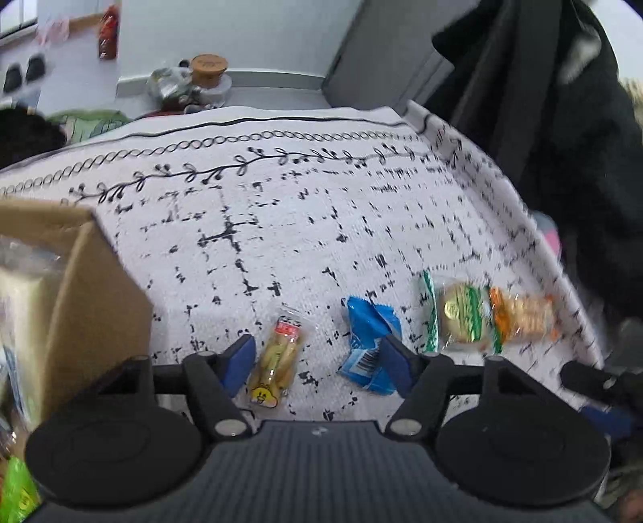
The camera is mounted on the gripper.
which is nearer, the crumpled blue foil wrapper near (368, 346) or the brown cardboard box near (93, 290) The brown cardboard box
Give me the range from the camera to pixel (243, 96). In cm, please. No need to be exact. Roughly 103 cm
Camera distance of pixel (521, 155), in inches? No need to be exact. Roughly 10 in
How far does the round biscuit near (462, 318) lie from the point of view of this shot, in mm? Roughly 198 mm
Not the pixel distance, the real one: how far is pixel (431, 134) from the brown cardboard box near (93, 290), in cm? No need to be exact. Roughly 38 cm
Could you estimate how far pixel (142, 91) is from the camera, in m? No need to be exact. Roughly 0.83 m
